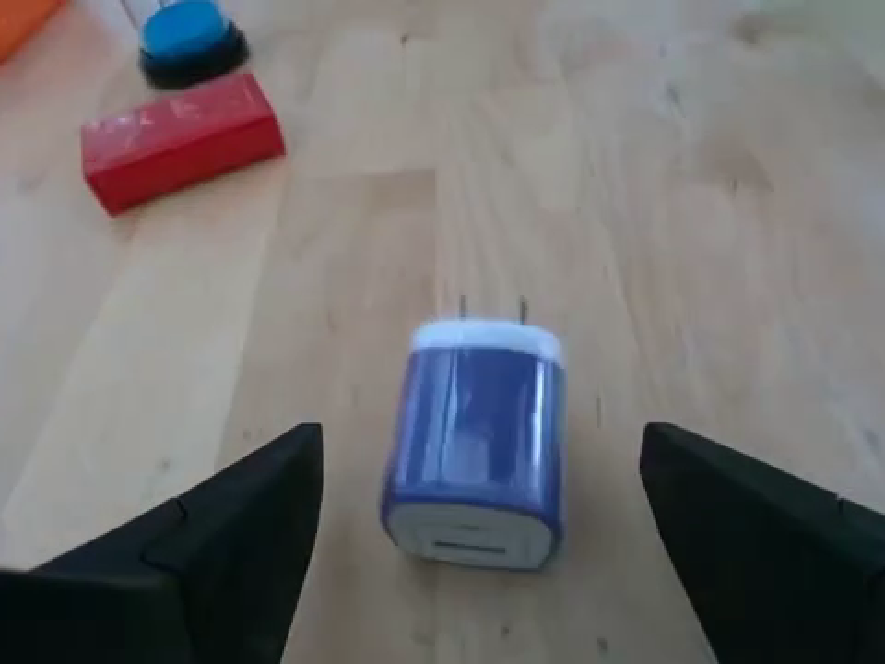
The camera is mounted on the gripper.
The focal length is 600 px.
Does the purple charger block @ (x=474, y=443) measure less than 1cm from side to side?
No
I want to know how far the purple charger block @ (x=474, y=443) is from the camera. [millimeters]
I'd say 91mm.
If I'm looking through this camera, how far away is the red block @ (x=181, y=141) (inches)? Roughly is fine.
Its depth is about 7in.
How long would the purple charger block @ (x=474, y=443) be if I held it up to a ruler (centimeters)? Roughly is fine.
Around 4cm, longest side.
